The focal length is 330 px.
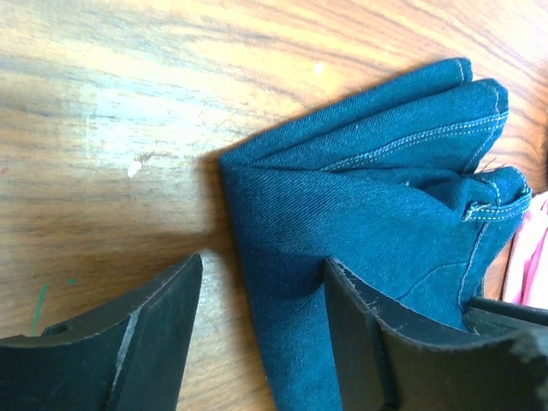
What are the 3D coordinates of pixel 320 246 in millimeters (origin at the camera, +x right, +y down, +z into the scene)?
(19, 17, 153)

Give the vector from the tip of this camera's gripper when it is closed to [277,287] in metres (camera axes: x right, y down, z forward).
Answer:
(0.007, 0.011, 0.003)

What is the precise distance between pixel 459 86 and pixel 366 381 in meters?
0.19

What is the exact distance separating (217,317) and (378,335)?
4.32 inches

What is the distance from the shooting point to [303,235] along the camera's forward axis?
147 millimetres

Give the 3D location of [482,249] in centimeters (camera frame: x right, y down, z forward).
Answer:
(14.6, 3.0, 23.8)

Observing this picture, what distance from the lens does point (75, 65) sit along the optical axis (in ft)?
0.36

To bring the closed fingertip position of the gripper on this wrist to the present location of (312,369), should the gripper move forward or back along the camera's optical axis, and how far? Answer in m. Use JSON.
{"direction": "forward", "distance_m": 0.024}

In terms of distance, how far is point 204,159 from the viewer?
0.472 ft

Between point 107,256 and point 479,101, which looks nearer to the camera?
point 107,256

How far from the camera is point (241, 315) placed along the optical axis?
0.17 metres

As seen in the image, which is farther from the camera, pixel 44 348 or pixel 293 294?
pixel 293 294

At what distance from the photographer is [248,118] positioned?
15.2 cm

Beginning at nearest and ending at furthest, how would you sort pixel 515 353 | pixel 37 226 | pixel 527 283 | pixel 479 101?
1. pixel 515 353
2. pixel 37 226
3. pixel 479 101
4. pixel 527 283

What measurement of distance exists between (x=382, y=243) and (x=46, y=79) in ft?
0.54

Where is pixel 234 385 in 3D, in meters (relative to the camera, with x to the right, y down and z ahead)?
(-0.025, 0.097, 0.180)

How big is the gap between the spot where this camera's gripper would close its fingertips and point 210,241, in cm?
2.6

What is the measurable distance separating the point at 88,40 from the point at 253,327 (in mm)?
148

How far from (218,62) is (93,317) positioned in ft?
0.35

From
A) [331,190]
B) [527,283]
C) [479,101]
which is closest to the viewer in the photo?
[331,190]

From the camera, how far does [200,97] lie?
0.14 meters

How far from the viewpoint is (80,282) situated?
0.12m

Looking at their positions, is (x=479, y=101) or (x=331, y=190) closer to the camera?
(x=331, y=190)

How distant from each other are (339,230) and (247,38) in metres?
0.10

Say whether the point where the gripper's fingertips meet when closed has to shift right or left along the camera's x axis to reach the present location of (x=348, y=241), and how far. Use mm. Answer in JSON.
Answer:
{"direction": "right", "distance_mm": 42}

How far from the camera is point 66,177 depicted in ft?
0.38

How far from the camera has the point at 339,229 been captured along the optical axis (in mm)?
158
